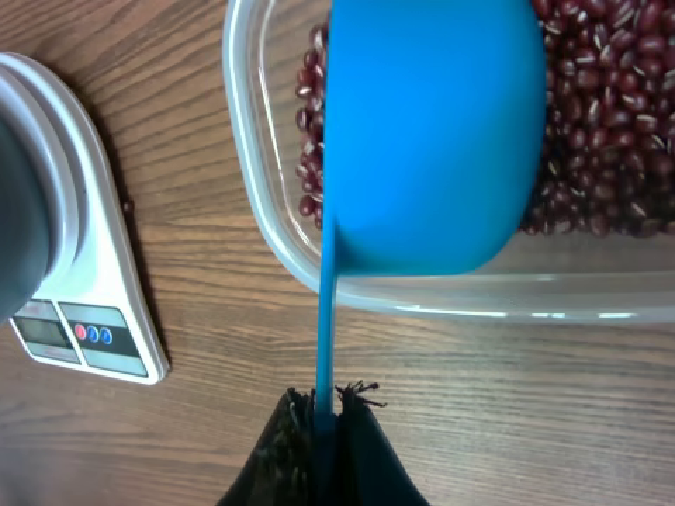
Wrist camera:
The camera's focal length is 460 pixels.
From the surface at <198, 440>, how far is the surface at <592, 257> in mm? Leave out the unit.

283

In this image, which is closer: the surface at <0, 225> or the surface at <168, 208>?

surface at <0, 225>

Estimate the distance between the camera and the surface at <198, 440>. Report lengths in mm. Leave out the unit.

328

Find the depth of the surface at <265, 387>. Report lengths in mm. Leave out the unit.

280

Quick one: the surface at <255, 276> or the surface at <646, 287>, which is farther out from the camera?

surface at <255, 276>

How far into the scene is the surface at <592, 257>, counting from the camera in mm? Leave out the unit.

177

